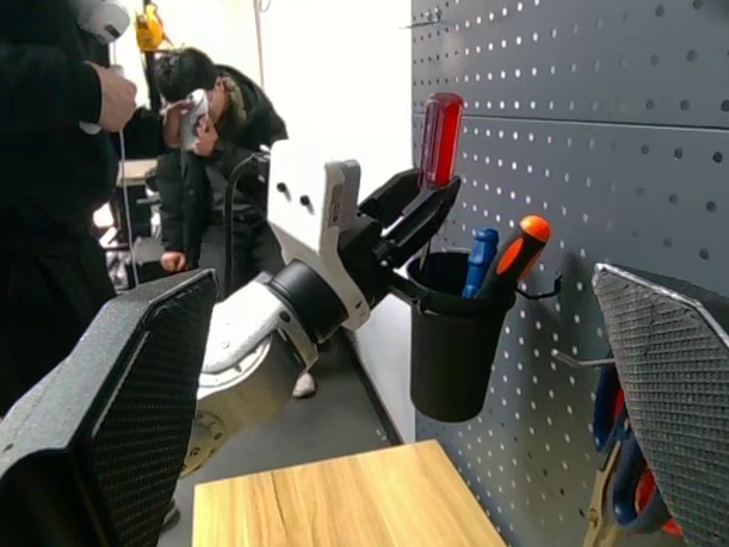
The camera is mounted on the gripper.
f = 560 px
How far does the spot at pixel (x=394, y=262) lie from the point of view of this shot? 34.7 cm.
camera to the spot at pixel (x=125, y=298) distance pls 8.4 cm.
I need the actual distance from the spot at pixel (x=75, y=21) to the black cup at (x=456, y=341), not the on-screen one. 86.2 cm.
